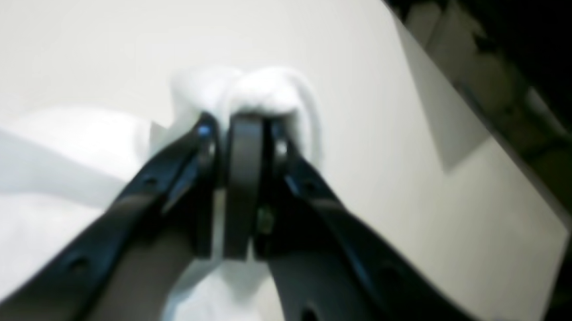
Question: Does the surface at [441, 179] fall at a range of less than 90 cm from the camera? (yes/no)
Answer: yes

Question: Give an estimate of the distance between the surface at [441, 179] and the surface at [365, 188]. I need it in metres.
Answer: 0.132 m

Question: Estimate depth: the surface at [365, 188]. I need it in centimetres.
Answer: 42.6 cm

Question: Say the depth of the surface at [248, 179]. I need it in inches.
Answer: 3.8 in

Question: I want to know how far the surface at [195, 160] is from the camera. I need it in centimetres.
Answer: 9.5 cm

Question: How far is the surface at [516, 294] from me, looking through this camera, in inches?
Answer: 18.5 in

